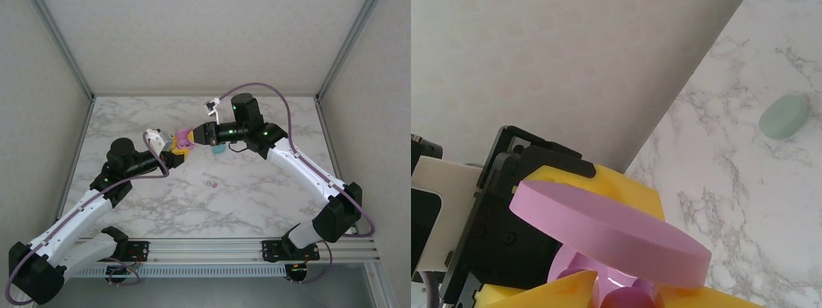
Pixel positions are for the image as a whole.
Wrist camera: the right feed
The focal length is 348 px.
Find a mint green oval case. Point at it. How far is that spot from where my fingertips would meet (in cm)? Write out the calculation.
Where the fingertips would meet: pixel (631, 283), depth ≈ 9.4 cm
Mint green oval case: pixel (785, 116), depth ≈ 42.3 cm
Ahead = object depth - fingertip depth = 42.3 - 9.4 = 32.9 cm
Right of the fingertips ≈ 19.2 cm
Down from the fingertips ≈ -7.9 cm
Straight-line distance = sqrt(ahead^2 + right^2 + down^2) = sqrt(32.9^2 + 19.2^2 + (-7.9)^2) = 38.9 cm
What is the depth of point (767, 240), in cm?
41.2
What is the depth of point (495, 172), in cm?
15.8
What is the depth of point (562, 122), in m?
0.682
